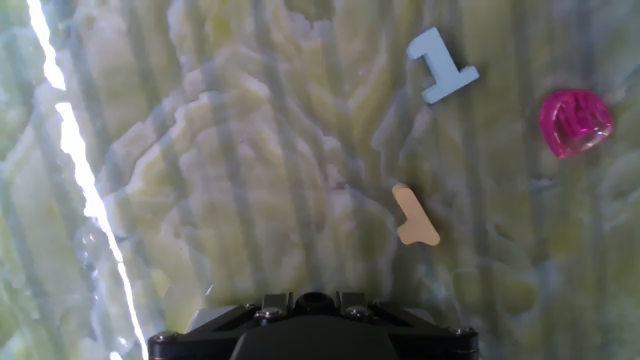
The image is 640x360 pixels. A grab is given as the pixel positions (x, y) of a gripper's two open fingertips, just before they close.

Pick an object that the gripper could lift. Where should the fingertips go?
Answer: [[382, 216], [441, 206]]

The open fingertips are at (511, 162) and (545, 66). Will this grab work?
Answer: No

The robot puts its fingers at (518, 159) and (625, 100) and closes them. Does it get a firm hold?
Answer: Yes

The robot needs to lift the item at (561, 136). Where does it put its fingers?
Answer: [[550, 170], [581, 73]]

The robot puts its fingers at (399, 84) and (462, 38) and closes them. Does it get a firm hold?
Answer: Yes

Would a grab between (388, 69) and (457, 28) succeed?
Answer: Yes

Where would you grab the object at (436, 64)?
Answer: [[434, 9], [435, 118]]

